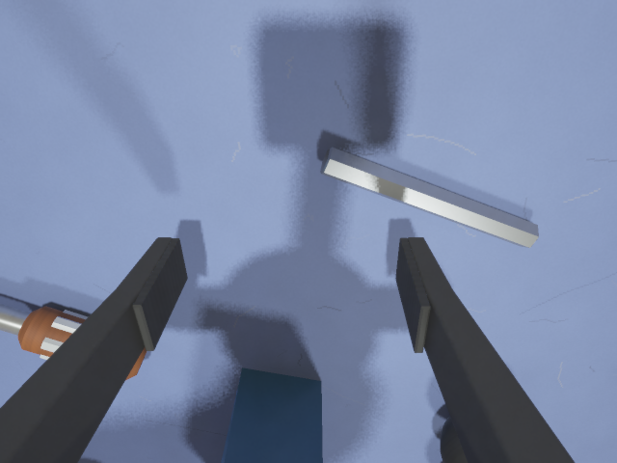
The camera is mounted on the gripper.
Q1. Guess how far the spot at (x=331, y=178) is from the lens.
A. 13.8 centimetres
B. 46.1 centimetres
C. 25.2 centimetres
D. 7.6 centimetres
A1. A. 13.8 centimetres

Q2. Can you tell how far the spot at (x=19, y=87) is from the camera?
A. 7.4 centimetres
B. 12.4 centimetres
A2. B. 12.4 centimetres

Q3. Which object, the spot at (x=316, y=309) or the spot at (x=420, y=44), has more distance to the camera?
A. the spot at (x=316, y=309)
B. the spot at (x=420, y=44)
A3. A. the spot at (x=316, y=309)

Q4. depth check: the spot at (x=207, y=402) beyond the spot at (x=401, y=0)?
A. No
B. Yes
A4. B. Yes

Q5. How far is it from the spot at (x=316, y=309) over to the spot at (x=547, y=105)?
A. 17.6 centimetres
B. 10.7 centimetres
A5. B. 10.7 centimetres

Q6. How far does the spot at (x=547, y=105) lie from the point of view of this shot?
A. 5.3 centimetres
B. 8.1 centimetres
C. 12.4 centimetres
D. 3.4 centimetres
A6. C. 12.4 centimetres

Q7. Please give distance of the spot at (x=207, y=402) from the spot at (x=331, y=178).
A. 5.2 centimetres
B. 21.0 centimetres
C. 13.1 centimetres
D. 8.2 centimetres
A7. C. 13.1 centimetres

